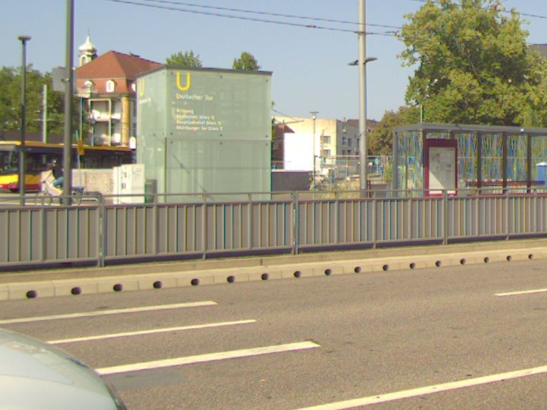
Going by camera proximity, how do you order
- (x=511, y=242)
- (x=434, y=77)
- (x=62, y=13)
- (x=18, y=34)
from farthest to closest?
(x=434, y=77) → (x=18, y=34) → (x=511, y=242) → (x=62, y=13)

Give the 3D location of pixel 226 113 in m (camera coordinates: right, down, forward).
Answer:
(-1.37, -2.69, 22.45)

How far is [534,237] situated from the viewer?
13.2 meters

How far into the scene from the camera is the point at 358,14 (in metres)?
23.4

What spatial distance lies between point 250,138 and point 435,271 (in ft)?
45.0

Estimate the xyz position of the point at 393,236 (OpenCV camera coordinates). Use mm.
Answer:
(2162, 553, 12798)

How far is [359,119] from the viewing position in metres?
23.6

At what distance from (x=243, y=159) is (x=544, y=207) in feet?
39.5

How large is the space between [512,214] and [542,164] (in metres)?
15.2

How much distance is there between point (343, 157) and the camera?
123 feet

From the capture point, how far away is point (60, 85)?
33.6ft

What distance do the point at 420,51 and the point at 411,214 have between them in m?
65.8

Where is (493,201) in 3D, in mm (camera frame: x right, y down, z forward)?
(4085, -34, 12972)

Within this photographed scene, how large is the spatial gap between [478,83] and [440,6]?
10.7 meters

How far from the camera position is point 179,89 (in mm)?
21745

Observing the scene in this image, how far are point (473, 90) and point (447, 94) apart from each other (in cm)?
284

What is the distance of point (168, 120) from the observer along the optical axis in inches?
853

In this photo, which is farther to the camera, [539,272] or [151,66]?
[151,66]

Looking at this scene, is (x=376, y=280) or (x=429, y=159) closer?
(x=376, y=280)

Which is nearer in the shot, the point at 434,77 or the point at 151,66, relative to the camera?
the point at 151,66

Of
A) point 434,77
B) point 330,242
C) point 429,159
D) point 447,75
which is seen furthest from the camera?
point 434,77

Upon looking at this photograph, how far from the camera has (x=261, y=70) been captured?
2288 cm

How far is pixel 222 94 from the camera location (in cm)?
2242
